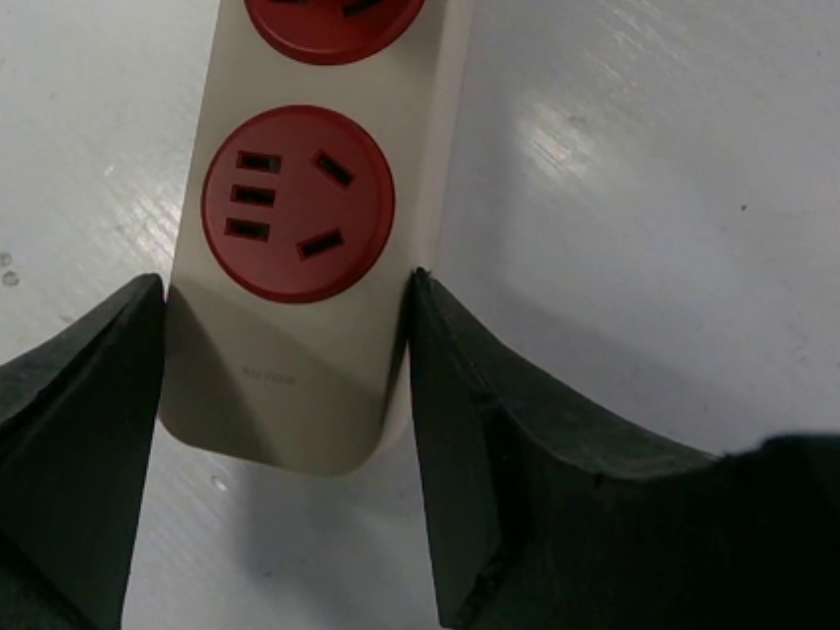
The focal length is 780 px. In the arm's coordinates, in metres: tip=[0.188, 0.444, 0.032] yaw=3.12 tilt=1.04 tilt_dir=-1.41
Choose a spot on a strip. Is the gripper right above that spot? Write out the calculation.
Strip: at (278, 401)
Going straight down, the gripper lands at: (285, 299)
Error right in the image ≈ 0.000 m
Error up in the image ≈ -0.018 m
Image right, in the arm's axes = (cos(yaw), sin(yaw)) = (cos(3.12), sin(3.12)) = (-1.000, 0.022)
Image up, in the arm's axes = (-sin(yaw), cos(yaw)) = (-0.022, -1.000)
Move = error right × image right + error up × image up = 0.000 × (-1.000, 0.022) + (-0.018) × (-0.022, -1.000) = (0.000, 0.018) m
Target = tip + move = (0.188, 0.444) + (0.000, 0.018) = (0.188, 0.462) m
Length of the move = √(0.000² + 0.018²) = 0.018 m
Lined up (within 0.02 m)? 0.018 < 0.02, so yes
